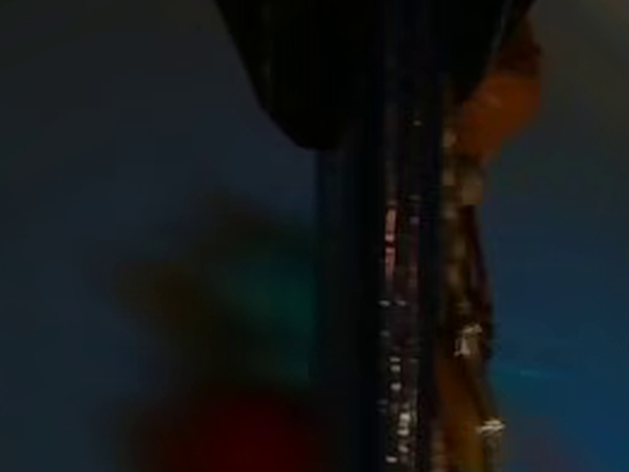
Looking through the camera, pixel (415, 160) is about 7 centimetres away.
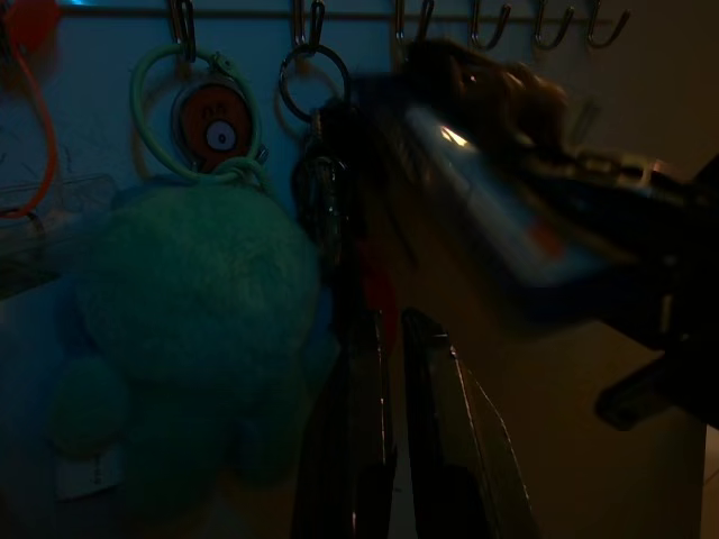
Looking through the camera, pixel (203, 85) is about 14 centimetres away.
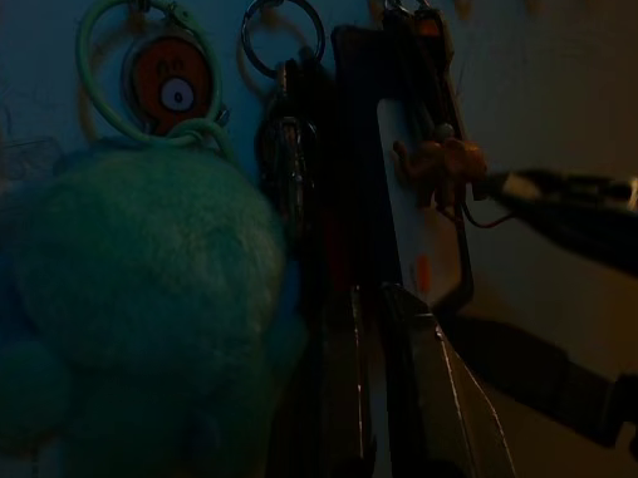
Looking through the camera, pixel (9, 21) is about 12 centimetres away.
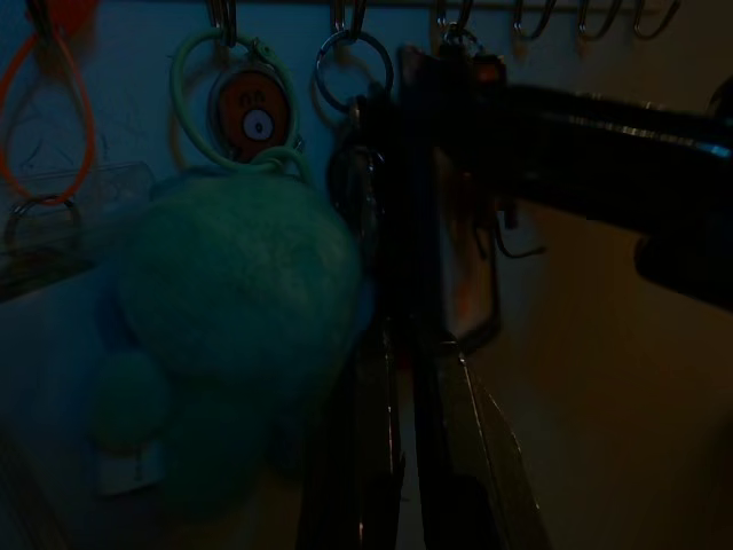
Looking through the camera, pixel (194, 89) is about 12 centimetres away.
